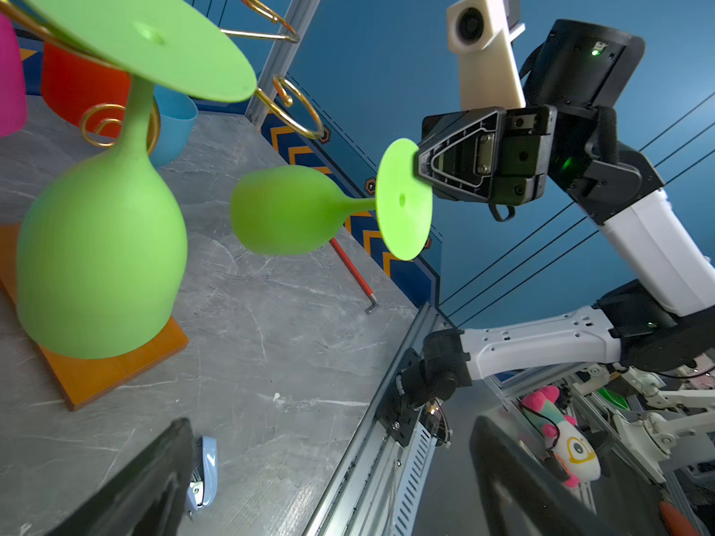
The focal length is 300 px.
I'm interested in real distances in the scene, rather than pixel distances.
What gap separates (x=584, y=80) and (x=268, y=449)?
0.482m

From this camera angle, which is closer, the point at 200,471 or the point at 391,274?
the point at 200,471

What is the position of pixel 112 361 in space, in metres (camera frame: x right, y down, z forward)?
(-0.259, 0.092, 0.298)

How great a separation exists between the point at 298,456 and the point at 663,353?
0.465 m

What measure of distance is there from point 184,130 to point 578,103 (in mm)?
443

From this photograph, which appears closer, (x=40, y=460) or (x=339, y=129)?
(x=40, y=460)

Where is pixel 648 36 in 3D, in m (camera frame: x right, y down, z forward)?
(0.487, -0.365, 0.543)

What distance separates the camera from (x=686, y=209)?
0.591 m

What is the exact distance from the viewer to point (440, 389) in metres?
0.506

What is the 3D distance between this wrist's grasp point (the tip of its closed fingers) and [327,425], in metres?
0.390

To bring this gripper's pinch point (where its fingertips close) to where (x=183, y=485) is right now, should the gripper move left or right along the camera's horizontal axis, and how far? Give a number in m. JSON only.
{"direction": "left", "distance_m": 0.041}

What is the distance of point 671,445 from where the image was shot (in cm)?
110.5

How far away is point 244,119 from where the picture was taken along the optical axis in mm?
818

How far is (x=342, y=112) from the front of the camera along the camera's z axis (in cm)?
79.9

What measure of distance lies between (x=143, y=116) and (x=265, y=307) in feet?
1.319

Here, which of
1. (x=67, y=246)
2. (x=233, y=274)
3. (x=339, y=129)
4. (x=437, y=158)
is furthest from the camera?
(x=339, y=129)

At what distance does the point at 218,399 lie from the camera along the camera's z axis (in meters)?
0.366

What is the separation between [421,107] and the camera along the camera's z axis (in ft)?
2.354

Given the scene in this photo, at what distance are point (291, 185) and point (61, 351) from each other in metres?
0.178

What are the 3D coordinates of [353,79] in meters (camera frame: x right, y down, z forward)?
(-0.013, -0.450, 0.760)

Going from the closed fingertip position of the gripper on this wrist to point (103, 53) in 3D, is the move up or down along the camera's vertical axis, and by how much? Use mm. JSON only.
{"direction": "up", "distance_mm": 103}

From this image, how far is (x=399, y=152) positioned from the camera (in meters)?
0.197

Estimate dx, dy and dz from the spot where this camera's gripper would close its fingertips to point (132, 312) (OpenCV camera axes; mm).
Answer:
(-115, -26, 61)

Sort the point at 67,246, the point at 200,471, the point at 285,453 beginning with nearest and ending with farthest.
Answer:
1. the point at 67,246
2. the point at 200,471
3. the point at 285,453

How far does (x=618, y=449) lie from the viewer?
3.621 ft

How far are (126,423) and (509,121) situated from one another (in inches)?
17.45

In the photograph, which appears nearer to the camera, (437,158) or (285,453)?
(437,158)
